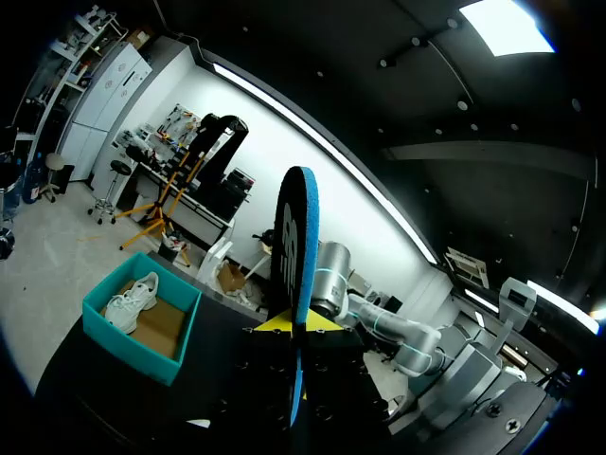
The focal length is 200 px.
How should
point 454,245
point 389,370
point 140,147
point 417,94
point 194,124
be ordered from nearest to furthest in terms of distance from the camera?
point 417,94
point 140,147
point 194,124
point 389,370
point 454,245

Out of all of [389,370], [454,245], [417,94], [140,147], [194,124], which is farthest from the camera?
[454,245]

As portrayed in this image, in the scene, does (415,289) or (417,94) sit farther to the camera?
(415,289)

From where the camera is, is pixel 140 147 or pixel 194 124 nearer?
pixel 140 147

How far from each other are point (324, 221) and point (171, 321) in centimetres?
301.3

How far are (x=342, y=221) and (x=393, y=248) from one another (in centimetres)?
144.8

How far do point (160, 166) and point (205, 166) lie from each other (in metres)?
1.016

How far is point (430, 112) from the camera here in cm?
169.2

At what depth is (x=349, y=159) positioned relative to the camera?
2.860 metres

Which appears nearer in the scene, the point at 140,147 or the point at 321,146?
the point at 140,147

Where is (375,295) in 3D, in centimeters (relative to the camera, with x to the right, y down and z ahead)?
(116.2, 99.0, 289.7)

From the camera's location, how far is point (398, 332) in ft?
1.845

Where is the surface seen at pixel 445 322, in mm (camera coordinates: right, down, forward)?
(4367, 2742, 4457)

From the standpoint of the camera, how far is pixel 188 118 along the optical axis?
95.88 inches

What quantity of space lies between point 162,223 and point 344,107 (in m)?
3.039

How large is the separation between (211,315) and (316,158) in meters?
2.914

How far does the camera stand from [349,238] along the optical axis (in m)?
3.624

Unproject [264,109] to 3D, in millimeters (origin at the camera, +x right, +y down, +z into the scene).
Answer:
(-592, -1967, 2742)

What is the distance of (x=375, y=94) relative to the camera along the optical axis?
2.083m

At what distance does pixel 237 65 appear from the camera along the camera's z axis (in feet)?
6.828

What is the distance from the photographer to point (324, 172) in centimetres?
322.5

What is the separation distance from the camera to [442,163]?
7.822ft

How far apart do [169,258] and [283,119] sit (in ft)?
8.563
